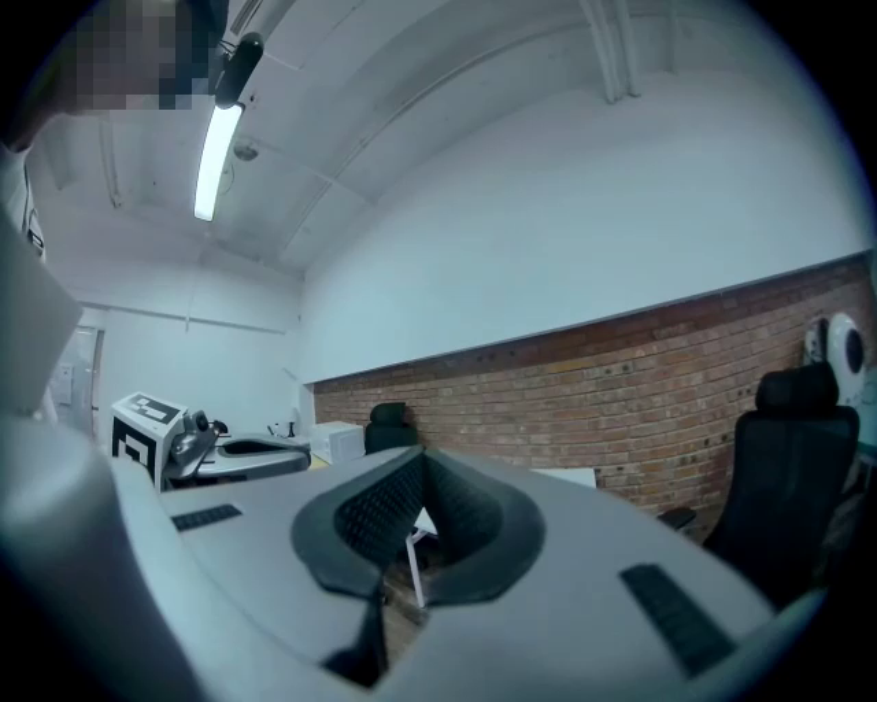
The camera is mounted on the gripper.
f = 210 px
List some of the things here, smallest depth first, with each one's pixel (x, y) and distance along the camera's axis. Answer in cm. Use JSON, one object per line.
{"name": "white box", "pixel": [336, 442], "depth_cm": 129.6}
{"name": "black office chair", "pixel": [387, 428], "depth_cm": 136.5}

